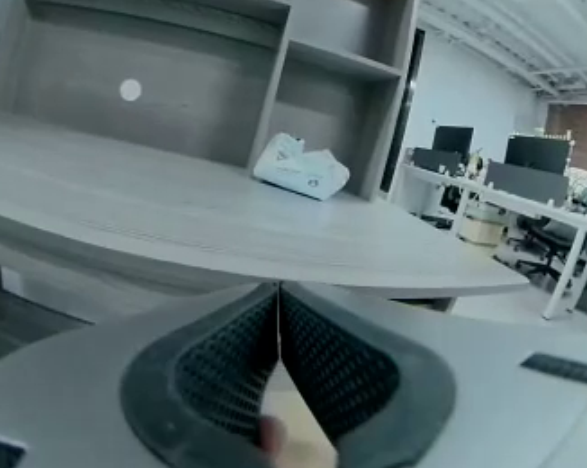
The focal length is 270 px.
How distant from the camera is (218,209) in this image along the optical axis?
0.288m

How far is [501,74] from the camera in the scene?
126.81 inches

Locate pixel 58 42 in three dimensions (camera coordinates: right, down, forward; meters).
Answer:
(-0.533, -0.390, 0.372)

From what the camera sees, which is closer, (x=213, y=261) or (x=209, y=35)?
(x=213, y=261)

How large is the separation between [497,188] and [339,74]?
91.54 inches

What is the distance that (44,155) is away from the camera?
258 millimetres

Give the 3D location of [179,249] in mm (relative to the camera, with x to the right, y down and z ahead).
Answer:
(-82, 14, 191)

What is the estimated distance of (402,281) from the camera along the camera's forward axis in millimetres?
237

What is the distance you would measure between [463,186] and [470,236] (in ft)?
1.617

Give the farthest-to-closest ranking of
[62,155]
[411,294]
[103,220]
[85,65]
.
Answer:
1. [85,65]
2. [62,155]
3. [411,294]
4. [103,220]

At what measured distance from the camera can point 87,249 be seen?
0.157 metres

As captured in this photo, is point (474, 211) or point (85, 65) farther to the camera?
point (474, 211)

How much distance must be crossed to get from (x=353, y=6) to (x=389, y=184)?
3.324 meters

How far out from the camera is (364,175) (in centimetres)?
58.9

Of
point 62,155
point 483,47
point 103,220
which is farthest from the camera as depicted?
point 483,47

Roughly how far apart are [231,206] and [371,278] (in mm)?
174

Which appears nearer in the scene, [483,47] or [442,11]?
[442,11]

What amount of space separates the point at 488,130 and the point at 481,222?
7.288 ft

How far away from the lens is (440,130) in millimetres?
2911

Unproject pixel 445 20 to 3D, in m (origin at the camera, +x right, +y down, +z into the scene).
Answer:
(2.077, -2.572, 2.545)

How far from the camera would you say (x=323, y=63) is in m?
0.495

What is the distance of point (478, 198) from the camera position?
7.938ft

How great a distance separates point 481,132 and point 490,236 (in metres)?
2.066
